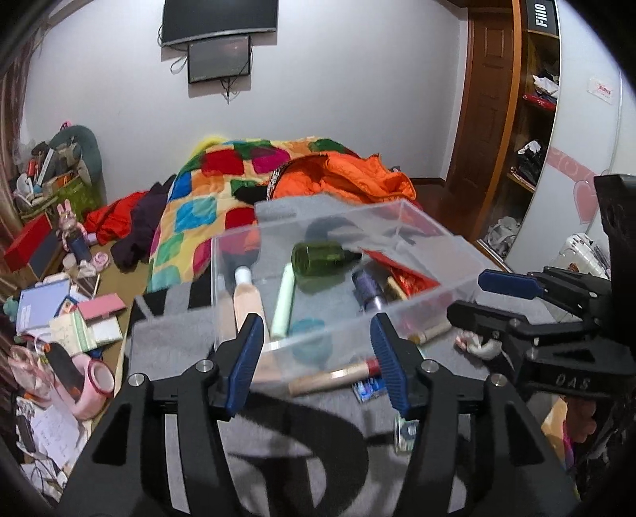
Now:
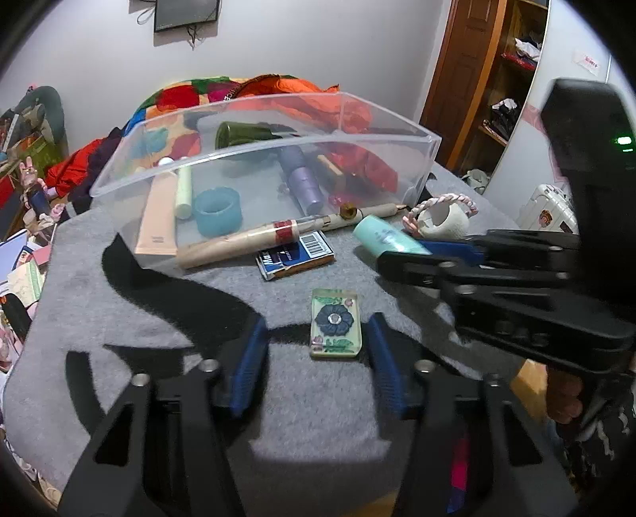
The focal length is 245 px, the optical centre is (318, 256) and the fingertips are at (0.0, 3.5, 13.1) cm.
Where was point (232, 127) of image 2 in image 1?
[309, 249]
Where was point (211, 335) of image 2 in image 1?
[326, 445]
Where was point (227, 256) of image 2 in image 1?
[330, 387]
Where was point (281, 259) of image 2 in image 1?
[371, 387]
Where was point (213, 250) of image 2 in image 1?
[321, 385]
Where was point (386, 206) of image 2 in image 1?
[444, 325]
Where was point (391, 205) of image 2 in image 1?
[447, 324]
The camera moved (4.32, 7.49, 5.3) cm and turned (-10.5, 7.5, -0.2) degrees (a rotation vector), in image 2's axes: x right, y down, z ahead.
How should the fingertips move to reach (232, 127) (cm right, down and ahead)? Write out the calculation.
Same point in image 1: (309, 249)
Lens distortion: too large to triangulate
Depth by eye ≈ 21.1 cm
Right of the camera ≈ -8.6 cm
Down from the camera ≈ -13.0 cm
From the fingertips = (right, down, depth) - fingertips = (-8.6, -13.0, 21.1) - (0.0, 3.5, 13.1) = (-8.6, -16.5, 8.0) cm
Between the fingers? no
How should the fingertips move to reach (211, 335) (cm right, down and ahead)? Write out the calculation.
Same point in image 1: (326, 445)
Lens distortion: too large to triangulate
Depth by eye ≈ 12.1 cm
Right of the camera ≈ -5.9 cm
Down from the camera ≈ 4.3 cm
From the fingertips = (right, down, depth) - fingertips = (-5.9, 4.3, 12.1) - (0.0, 3.5, 13.1) = (-5.9, 0.8, -1.0) cm
Between the fingers? no
